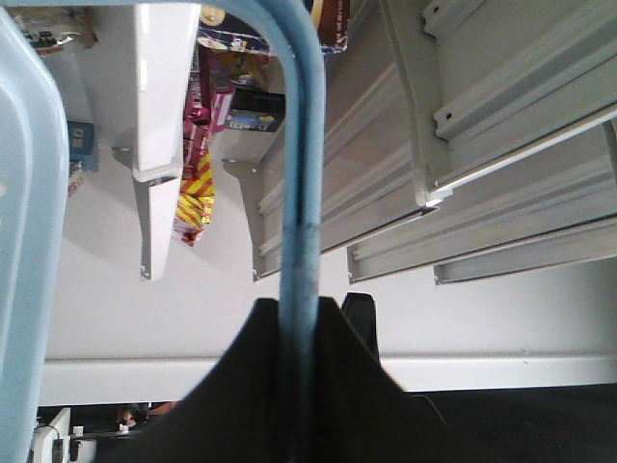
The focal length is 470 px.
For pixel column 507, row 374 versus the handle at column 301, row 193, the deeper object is pixel column 507, row 374.
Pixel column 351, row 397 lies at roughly 7.6 cm from the camera.
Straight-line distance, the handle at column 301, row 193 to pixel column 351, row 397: 4.2 cm.
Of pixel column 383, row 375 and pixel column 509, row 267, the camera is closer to pixel column 383, row 375.
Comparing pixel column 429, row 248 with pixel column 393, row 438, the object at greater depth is pixel column 429, row 248.
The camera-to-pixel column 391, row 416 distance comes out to 7.1 cm.
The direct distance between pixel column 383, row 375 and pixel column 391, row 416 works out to 1.3 cm.
